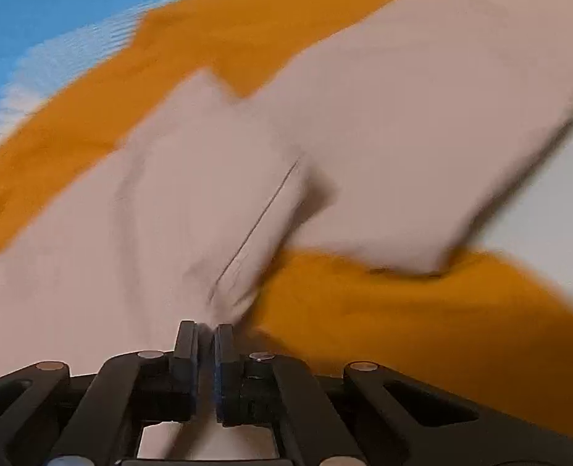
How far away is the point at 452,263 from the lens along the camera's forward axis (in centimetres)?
17.4

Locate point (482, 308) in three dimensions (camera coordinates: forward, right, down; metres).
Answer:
(0.163, 0.075, 0.028)

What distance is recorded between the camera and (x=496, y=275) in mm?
166

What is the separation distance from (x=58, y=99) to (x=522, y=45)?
305 mm

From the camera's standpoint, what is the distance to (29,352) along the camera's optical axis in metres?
0.211

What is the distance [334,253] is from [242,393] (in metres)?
0.091

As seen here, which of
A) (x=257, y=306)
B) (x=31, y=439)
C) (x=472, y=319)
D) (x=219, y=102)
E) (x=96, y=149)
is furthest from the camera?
(x=96, y=149)

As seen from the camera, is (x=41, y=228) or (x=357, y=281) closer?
(x=357, y=281)

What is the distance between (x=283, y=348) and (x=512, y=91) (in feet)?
0.498

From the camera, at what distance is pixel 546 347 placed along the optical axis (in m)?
0.142

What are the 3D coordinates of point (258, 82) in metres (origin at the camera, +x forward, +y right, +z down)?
(0.240, -0.014, -0.081)

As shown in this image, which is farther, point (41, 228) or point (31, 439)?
point (41, 228)

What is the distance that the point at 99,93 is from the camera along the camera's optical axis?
11.29 inches

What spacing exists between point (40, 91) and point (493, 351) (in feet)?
1.234

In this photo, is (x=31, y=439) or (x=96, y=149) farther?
(x=96, y=149)

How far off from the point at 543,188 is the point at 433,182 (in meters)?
0.064

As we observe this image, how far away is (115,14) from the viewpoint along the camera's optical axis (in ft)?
1.166

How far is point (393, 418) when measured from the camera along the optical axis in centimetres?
7.3

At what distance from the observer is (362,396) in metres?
0.083

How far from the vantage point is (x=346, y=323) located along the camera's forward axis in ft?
0.585

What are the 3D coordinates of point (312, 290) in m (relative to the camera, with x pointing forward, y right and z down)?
(0.185, 0.011, 0.023)

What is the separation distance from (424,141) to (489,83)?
0.049 m

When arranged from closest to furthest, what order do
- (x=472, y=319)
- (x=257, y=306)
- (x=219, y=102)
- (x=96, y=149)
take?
1. (x=472, y=319)
2. (x=257, y=306)
3. (x=219, y=102)
4. (x=96, y=149)
